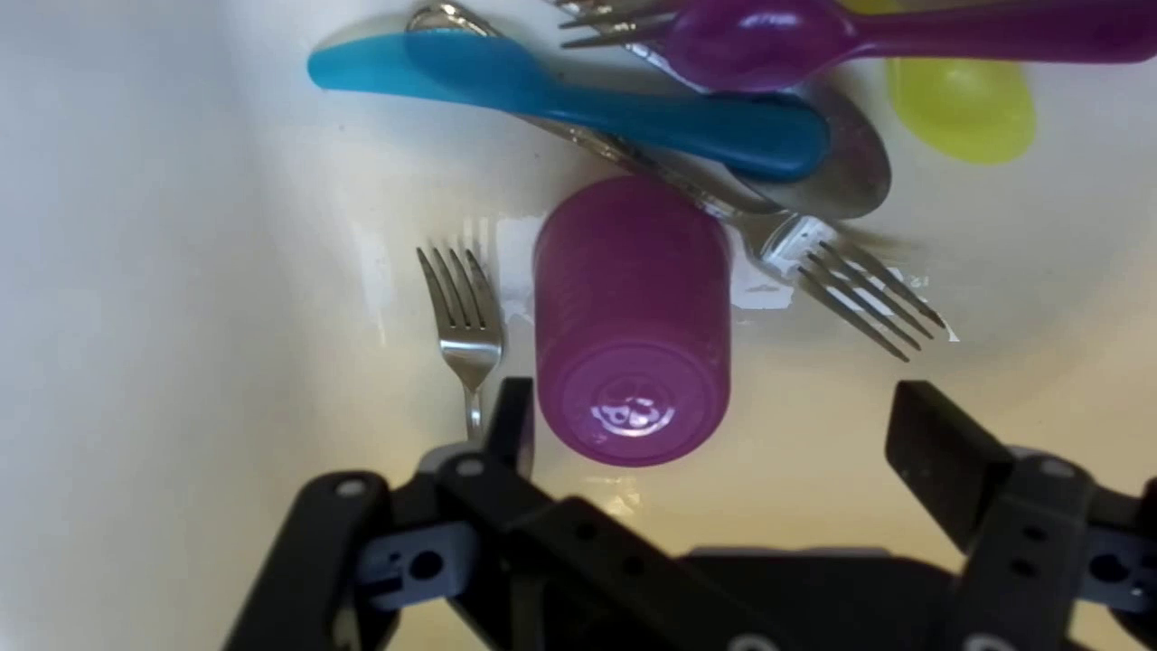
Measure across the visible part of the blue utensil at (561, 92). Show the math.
True span ≈ 16.3 cm
Edge pixels: (332, 47), (828, 146)
Span in the image = √((828 - 332)² + (146 - 47)²) = 506 px
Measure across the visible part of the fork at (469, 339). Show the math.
True span ≈ 2.6 cm
Edge pixels: (439, 347), (501, 332)
Span in the image = √((501 - 439)² + (347 - 332)²) = 64 px
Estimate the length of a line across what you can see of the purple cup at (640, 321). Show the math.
True span ≈ 6.0 cm
Edge pixels: (535, 321), (729, 321)
Span in the image = 729 - 535 = 194 px
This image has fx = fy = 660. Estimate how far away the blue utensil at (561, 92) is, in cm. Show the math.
Depth = focal length · true span / span in the image = 660 · 16.3 / 506 = 21.3 cm
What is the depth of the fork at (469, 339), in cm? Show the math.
Depth = focal length · true span / span in the image = 660 · 2.6 / 64 = 26.8 cm
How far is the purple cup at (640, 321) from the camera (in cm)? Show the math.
Depth = focal length · true span / span in the image = 660 · 6.0 / 194 = 20.4 cm
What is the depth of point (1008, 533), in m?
0.091
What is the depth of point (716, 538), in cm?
34.3
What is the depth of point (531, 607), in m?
0.098
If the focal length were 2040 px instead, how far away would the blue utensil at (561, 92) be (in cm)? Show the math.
Depth = focal length · true span / span in the image = 2040 · 16.3 / 506 = 65.7 cm
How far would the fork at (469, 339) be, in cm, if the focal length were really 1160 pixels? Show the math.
Depth = focal length · true span / span in the image = 1160 · 2.6 / 64 = 47.1 cm
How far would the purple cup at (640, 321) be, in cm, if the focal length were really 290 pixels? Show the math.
Depth = focal length · true span / span in the image = 290 · 6.0 / 194 = 9.0 cm
